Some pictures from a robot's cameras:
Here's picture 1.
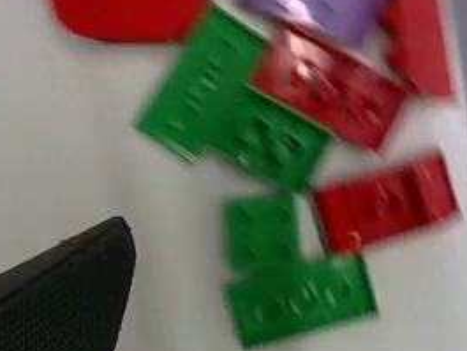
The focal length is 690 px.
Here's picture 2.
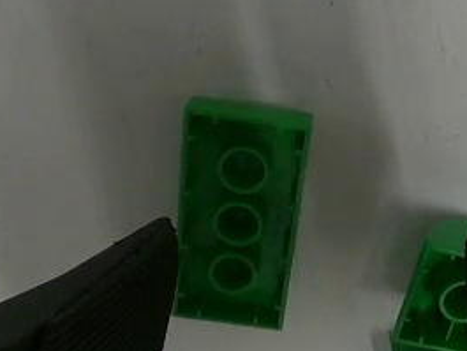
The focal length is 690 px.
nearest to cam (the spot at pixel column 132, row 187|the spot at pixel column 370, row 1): spot at pixel column 370, row 1
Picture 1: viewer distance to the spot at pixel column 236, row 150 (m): 0.300
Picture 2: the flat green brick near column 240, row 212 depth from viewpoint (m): 0.188
